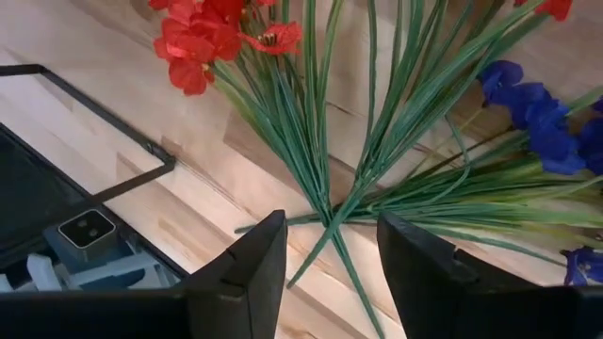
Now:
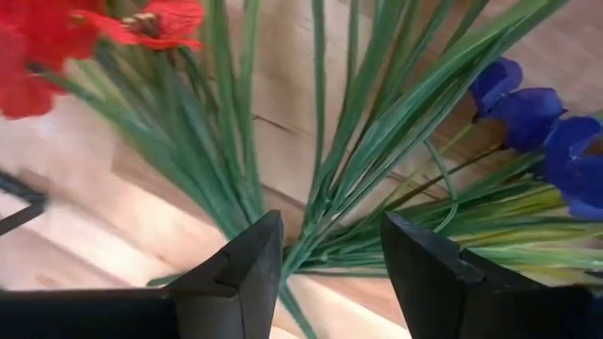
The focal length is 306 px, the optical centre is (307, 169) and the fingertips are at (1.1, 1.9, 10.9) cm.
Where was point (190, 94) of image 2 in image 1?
[287, 85]
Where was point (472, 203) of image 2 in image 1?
[480, 170]
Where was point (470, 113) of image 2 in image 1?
[481, 101]
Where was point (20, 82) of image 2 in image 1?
[198, 72]
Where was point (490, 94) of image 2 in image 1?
[487, 86]
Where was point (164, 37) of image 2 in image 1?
[277, 47]
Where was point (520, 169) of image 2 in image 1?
[517, 144]
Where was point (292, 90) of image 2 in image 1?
[354, 85]
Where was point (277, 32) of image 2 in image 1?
[346, 44]
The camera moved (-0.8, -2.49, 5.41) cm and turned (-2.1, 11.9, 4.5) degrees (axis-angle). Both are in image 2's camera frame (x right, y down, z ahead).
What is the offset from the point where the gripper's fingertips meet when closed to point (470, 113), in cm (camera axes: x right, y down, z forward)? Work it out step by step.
Same point in image 1: (481, 101)
Lens distortion: small
With the camera's turn undone = (481, 101) rotated by (2.1, -11.9, -4.5) degrees = (400, 85)
Shift in x = 400 - 470 = -70 px
Pixels from centre = 400 - 307 = 93 px
Depth = (focal length * move right - pixels from centre * move ahead) / shift = (306 * (-0.8) - 93 * 5.41) / (-70) = (-244.8 - 503.13) / (-70) = -747.93 / (-70) = 10.7 cm
Right of the camera = (x - centre x) * depth / focal length = (470 - 307) * 10.7 / 306 = 5.7 cm
Down from the camera = (y - centre y) * depth / focal length = (113 - 169) * 10.7 / 306 = -2.0 cm
From the fingertips = (right, down, depth) - fingertips = (5.7, -2.0, 10.7) - (1.1, 1.9, 10.9) = (4.6, -3.9, -0.2) cm
Between the fingers? no
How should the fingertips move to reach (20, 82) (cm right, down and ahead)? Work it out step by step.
Same point in image 1: (198, 72)
Lens distortion: small
With the camera's turn undone = (198, 72) rotated by (2.1, -11.9, -4.5) degrees = (108, 61)
Shift in x = 108 - 20 = 88 px
Pixels from centre = 108 - 307 = -199 px
Depth = (focal length * move right - pixels from centre * move ahead) / shift = (306 * (-0.8) - (-199) * 5.41) / 88 = (-244.8 - (-1076.59)) / 88 = 831.79 / 88 = 9.5 cm
Right of the camera = (x - centre x) * depth / focal length = (20 - 307) * 9.5 / 306 = -8.9 cm
Down from the camera = (y - centre y) * depth / focal length = (82 - 169) * 9.5 / 306 = -2.7 cm
From the fingertips = (right, down, depth) - fingertips = (-8.9, -2.7, 9.5) - (1.1, 1.9, 10.9) = (-10.0, -4.6, -1.4) cm
Between the fingers? no
